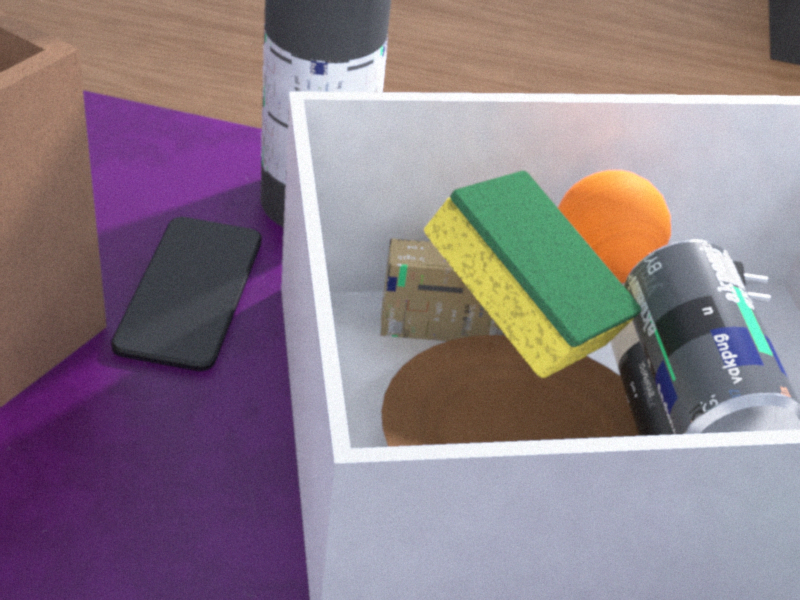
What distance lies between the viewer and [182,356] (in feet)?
2.551

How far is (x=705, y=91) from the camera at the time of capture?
2382mm

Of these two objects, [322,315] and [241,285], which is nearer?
[322,315]

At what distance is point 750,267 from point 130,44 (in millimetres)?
1689

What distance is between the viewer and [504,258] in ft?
2.028

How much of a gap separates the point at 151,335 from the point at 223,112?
142.4 cm

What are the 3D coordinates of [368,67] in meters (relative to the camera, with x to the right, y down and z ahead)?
(-0.022, -0.163, 0.810)

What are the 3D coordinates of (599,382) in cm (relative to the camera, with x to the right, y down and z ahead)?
(13.5, 5.6, 77.9)

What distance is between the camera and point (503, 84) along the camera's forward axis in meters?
2.323

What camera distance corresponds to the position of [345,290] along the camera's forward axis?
2.779 ft

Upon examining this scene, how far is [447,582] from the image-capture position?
1.961 ft

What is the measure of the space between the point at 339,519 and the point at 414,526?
38mm

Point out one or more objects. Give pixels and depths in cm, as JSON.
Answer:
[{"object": "sponge", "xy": [531, 271], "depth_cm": 61.9}, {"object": "phone", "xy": [188, 295], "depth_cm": 82.1}]

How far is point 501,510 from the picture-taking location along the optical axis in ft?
1.839

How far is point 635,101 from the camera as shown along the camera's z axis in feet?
2.513

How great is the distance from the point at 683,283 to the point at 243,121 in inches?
62.98

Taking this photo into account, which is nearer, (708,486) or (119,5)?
(708,486)

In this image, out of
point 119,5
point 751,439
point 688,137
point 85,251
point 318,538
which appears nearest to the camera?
point 751,439
